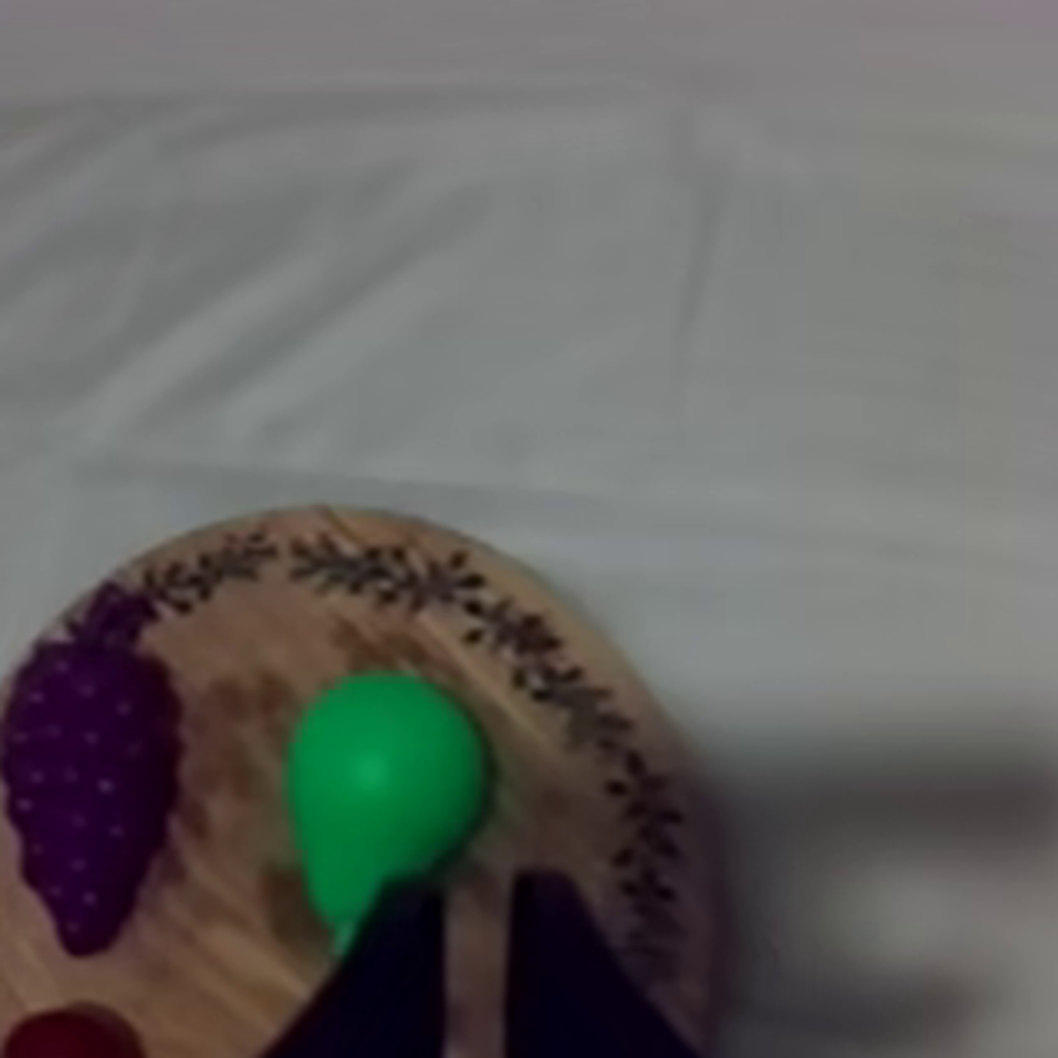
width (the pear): 7.0 centimeters
